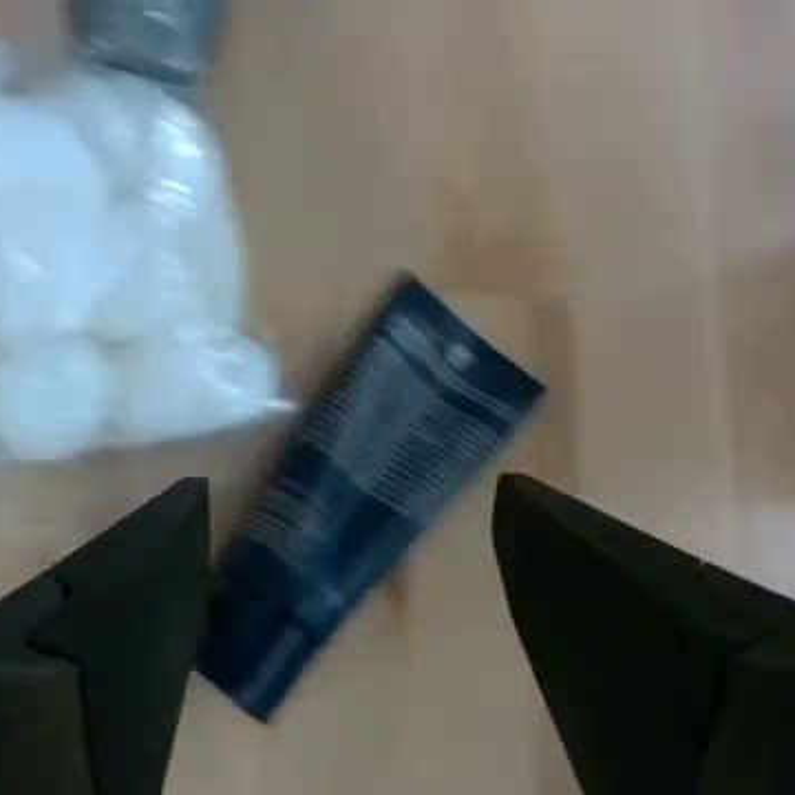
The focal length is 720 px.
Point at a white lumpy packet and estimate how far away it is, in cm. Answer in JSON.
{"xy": [51, 332], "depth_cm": 13.6}
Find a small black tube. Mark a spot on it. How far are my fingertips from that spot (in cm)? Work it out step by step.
Where the fingertips would meet: at (368, 516), depth ≈ 10.9 cm
Small black tube: at (365, 486), depth ≈ 14.9 cm
Ahead = object depth - fingertip depth = 14.9 - 10.9 = 4.0 cm
Right of the fingertips ≈ 0.3 cm
Down from the fingertips ≈ 0.1 cm
Distance = √(ahead² + right² + down²) = √(4.0² + 0.3² + 0.1²) = 4.0 cm
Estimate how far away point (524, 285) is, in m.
0.186
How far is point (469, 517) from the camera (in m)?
0.173
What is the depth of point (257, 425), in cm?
16.8
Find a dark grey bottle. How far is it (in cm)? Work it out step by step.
Location: (142, 34)
Edges: (73, 50), (208, 50)
Size in the image = 208 - 73 = 135 px
Real size ≈ 3.0 cm
Depth = focal length × real size / size in the image = 720 × 3.0 / 135 = 16.0 cm
